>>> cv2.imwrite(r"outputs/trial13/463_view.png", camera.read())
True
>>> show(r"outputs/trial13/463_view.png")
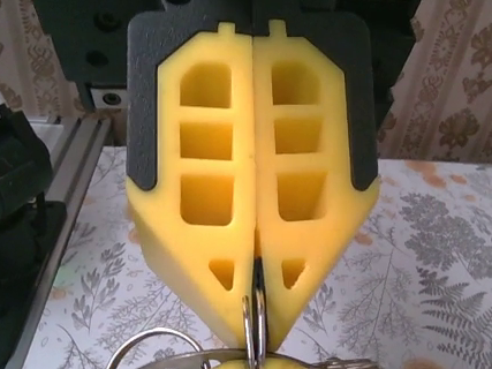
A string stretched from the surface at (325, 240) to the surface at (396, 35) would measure 0.074 m.
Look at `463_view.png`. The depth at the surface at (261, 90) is 0.101 m.
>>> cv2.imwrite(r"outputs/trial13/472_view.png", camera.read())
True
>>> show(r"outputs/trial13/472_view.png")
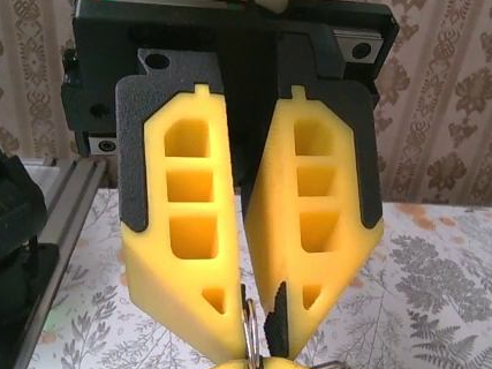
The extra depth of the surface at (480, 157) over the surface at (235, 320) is 0.643 m.
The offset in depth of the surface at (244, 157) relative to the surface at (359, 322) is -0.289 m.
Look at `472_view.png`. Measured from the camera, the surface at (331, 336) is 0.426 m away.
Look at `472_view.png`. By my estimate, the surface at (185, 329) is 0.100 m from the camera.
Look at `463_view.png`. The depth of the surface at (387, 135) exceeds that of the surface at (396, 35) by 0.597 m.
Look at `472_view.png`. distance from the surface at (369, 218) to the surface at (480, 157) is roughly 0.723 m
